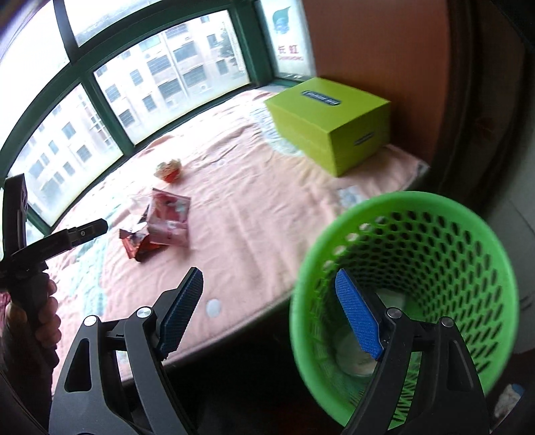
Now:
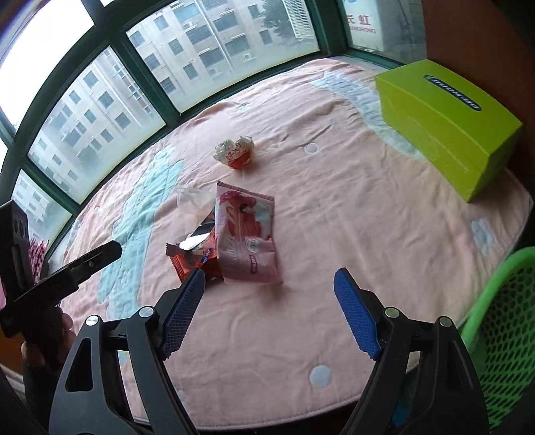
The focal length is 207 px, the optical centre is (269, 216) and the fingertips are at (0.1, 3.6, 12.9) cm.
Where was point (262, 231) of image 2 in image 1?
[179, 217]
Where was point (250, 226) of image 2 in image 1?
[171, 214]
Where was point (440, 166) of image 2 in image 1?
[313, 156]
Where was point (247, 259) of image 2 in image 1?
[166, 230]
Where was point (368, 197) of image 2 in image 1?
[251, 187]
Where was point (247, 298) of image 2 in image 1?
[169, 261]
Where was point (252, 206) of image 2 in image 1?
[174, 202]
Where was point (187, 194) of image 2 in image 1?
[136, 203]
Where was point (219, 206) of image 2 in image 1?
[151, 202]
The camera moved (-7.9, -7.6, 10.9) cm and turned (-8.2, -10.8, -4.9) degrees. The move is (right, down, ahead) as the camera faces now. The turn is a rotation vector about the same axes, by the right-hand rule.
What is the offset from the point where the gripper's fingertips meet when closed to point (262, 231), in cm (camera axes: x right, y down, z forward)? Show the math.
In image 1: (179, 217)
Lens distortion: small
Without the rotation = (179, 217) rotated by (8.2, 10.8, 4.9) degrees = (223, 182)
Parallax in y = 182 - 231 = -49 px
Pixels from centre = 182 - 216 = -34 px
Depth = (focal length · move down - pixels from centre · move ahead) / parallax = (207 · (-7.6) - (-34) · 10.9) / (-49) = (-1573.2 - (-370.6)) / (-49) = -1202.6 / (-49) = 24.5 cm
Right of the camera = (x - centre x) · depth / focal length = (262 - 269) · 24.5 / 207 = -0.8 cm
Down from the camera = (y - centre y) · depth / focal length = (231 - 216) · 24.5 / 207 = 1.8 cm
From the fingertips = (right, down, depth) - fingertips = (-0.8, 1.8, 24.5) - (0.1, 3.6, 12.9) = (-0.9, -1.8, 11.6) cm
Between the fingers? no
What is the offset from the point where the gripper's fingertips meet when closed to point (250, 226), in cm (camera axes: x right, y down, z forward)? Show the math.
In image 1: (171, 214)
Lens distortion: small
Without the rotation = (171, 214) rotated by (8.2, 10.8, 4.9) degrees = (216, 179)
Parallax in y = 179 - 226 = -47 px
Pixels from centre = 179 - 216 = -37 px
Depth = (focal length · move down - pixels from centre · move ahead) / parallax = (207 · (-7.6) - (-37) · 10.9) / (-47) = (-1573.2 - (-403.3)) / (-47) = -1169.9 / (-47) = 24.9 cm
Right of the camera = (x - centre x) · depth / focal length = (250 - 269) · 24.9 / 207 = -2.3 cm
Down from the camera = (y - centre y) · depth / focal length = (226 - 216) · 24.9 / 207 = 1.2 cm
From the fingertips = (right, down, depth) - fingertips = (-2.3, 1.2, 24.9) - (0.1, 3.6, 12.9) = (-2.4, -2.4, 12.0) cm
Between the fingers? no
